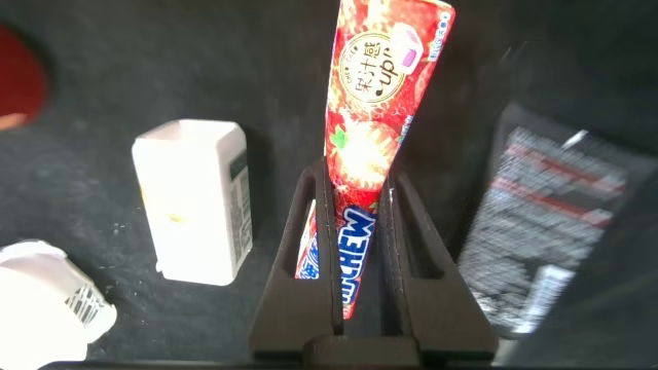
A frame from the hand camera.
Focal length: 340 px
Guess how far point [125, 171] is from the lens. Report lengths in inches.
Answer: ~7.9 in
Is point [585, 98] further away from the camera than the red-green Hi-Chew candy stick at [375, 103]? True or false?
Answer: true
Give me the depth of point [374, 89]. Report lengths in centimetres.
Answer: ~9.6 cm
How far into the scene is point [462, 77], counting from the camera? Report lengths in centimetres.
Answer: ~15.3 cm
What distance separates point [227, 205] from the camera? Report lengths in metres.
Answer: ~0.166 m
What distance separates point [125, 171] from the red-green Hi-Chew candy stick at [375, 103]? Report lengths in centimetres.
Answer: ~17.2 cm
